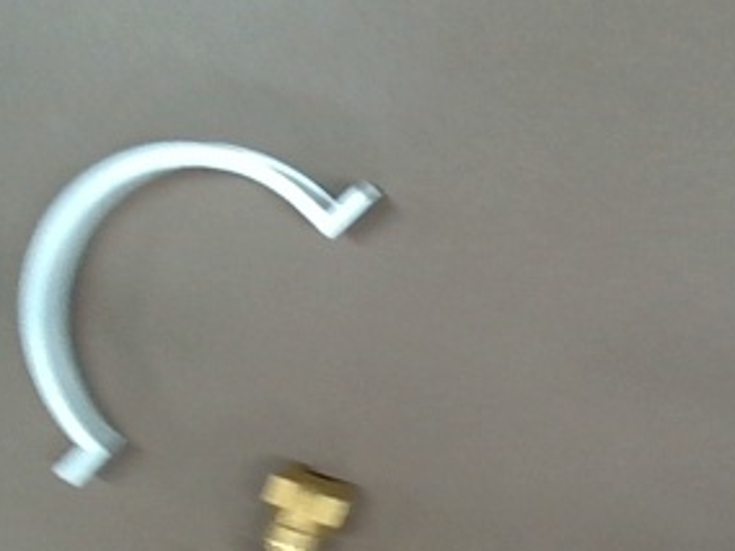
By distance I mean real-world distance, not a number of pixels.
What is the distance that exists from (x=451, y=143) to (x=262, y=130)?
0.280 ft

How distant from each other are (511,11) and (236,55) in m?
0.123

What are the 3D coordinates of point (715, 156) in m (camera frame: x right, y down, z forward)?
(0.154, -0.053, 0.440)

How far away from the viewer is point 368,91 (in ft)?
1.516

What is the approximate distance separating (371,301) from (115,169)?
4.97 inches

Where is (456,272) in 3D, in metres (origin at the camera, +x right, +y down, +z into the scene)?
(0.042, -0.001, 0.464)

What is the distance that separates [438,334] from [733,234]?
0.142 metres

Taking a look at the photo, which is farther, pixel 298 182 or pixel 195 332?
pixel 195 332

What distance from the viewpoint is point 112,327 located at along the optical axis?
19.43 inches

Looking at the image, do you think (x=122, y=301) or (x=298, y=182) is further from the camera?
(x=122, y=301)

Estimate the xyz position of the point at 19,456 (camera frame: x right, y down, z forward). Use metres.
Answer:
(-0.170, 0.090, 0.509)

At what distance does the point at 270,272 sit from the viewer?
18.81 inches

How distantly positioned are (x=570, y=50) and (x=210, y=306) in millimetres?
201

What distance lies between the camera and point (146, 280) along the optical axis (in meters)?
0.488

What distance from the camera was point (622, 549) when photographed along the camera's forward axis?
0.465m

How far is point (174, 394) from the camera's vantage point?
0.492 metres

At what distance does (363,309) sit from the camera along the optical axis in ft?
1.550

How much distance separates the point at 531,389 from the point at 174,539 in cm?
19.3

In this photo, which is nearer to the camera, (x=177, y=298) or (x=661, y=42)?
(x=661, y=42)

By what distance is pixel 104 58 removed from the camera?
48.0 centimetres

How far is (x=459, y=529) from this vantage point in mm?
477
